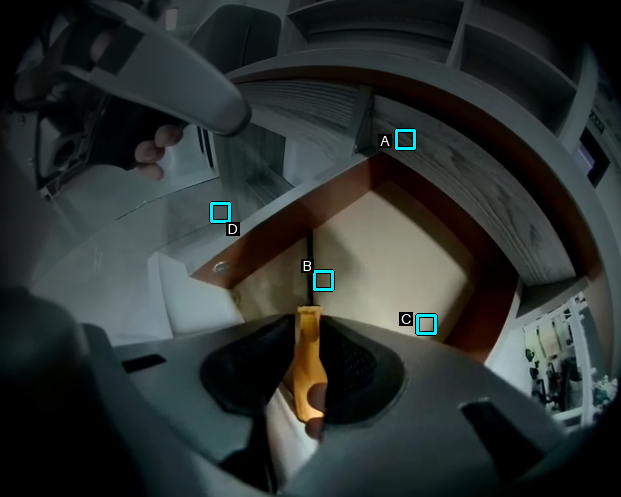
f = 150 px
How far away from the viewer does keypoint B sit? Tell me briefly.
The depth of keypoint B is 5.5 inches.
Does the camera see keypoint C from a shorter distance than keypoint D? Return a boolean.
true
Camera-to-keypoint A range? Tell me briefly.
Measured from the camera, keypoint A is 3.6 inches away.
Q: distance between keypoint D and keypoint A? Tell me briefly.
Keypoint A lies at a distance from keypoint D of about 37.9 inches.
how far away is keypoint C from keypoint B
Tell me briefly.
The distance separating keypoint B and keypoint C is roughly 4.3 inches.
